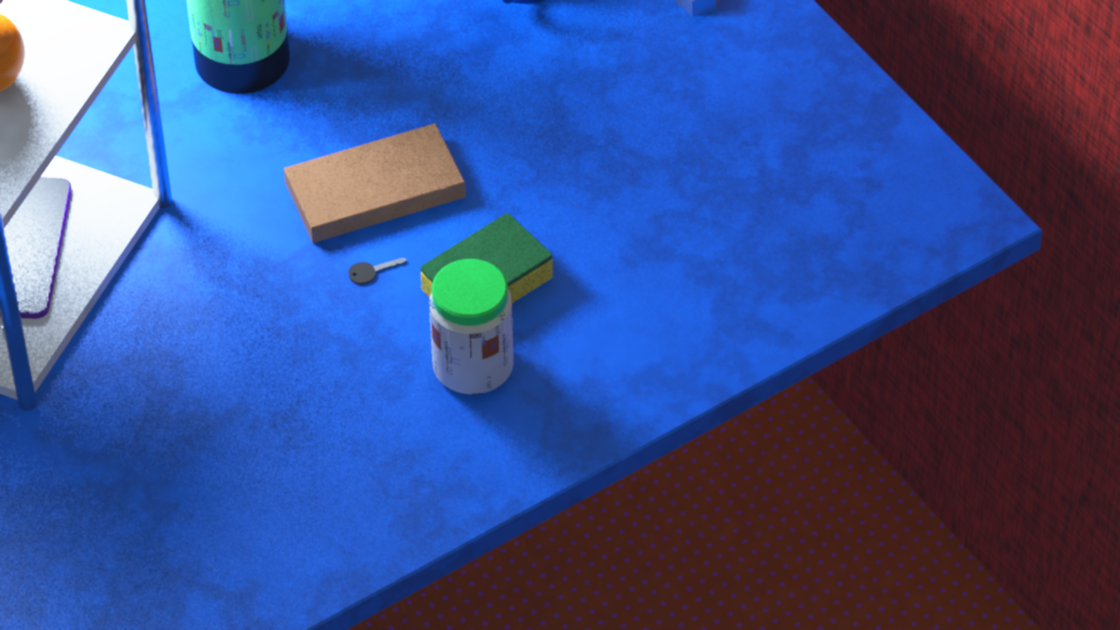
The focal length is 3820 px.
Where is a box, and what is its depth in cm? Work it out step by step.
Pixel: (374, 183)
Endpoints: (295, 206), (452, 159)
Apparent size = √((452 − 295)² + (206 − 159)²) = 164 px
Physical size ≈ 14.8 cm
Depth = focal length × physical size ÷ apparent size = 3820 × 14.8 ÷ 164 = 344.7 cm
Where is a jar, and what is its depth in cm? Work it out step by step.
Pixel: (471, 326)
Endpoints: (469, 259), (473, 393)
Apparent size = √((473 − 469)² + (393 − 259)²) = 134 px
Physical size ≈ 11.9 cm
Depth = focal length × physical size ÷ apparent size = 3820 × 11.9 ÷ 134 = 339.2 cm
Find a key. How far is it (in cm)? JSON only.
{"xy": [369, 270], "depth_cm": 336.1}
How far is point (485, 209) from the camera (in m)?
3.408
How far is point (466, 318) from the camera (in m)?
3.194
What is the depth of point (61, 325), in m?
3.313
